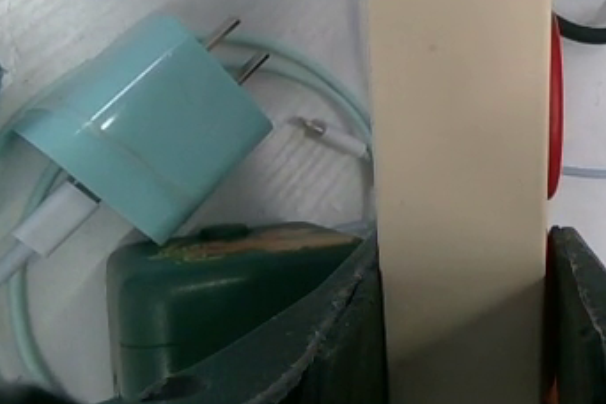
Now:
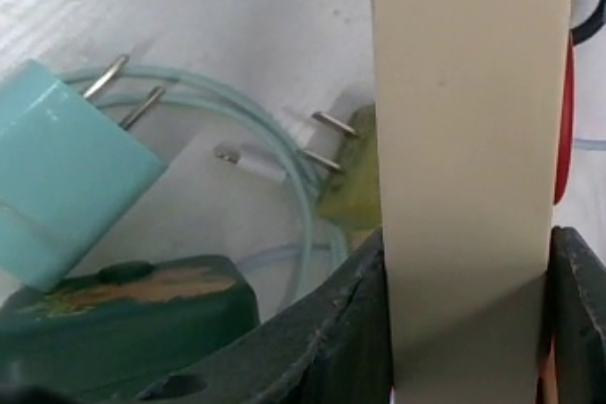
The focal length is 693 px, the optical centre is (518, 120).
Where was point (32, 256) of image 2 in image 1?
[154, 206]
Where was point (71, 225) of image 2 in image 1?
[190, 179]
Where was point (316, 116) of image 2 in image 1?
hidden
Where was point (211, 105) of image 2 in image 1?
[299, 76]
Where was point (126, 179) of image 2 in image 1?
[240, 137]
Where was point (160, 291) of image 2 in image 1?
[280, 244]
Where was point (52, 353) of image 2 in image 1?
[199, 293]
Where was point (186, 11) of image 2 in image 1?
out of view
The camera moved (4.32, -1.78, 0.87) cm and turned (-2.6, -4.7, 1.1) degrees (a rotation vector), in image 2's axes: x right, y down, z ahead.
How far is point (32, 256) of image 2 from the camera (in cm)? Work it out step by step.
Match in image 1: (154, 206)
Lens distortion: too large to triangulate
Estimated depth ≈ 16.4 cm
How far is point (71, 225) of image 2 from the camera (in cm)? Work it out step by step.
Match in image 1: (190, 179)
Lens distortion: small
Without the rotation = (190, 179) rotated by (2.6, 4.7, -1.1) degrees = (259, 151)
Disparity in x = 259 - 71 = 188 px
Pixels from centre = 259 - 518 = -259 px
Depth = (focal length * move right - pixels from centre * move ahead) / disparity = (693 * 4.32 - (-259) * 0.87) / 188 = (2993.76 - (-225.33)) / 188 = 3219.09 / 188 = 17.1 cm
